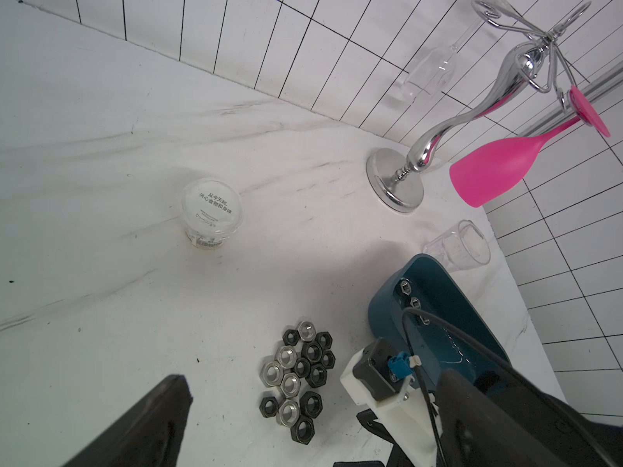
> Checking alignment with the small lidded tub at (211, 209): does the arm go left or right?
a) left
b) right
a
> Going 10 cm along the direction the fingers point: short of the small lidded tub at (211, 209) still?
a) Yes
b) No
a
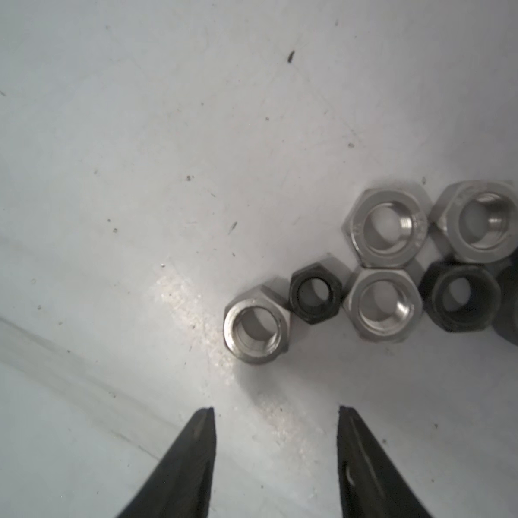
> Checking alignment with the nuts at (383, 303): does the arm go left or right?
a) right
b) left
a
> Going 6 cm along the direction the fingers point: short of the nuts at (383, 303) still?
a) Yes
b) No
b
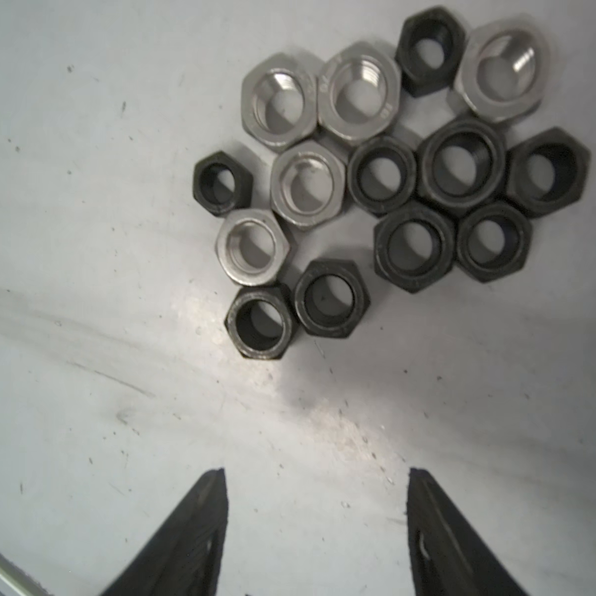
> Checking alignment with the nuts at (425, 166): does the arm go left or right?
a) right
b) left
a
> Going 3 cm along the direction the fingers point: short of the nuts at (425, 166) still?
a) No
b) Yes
b
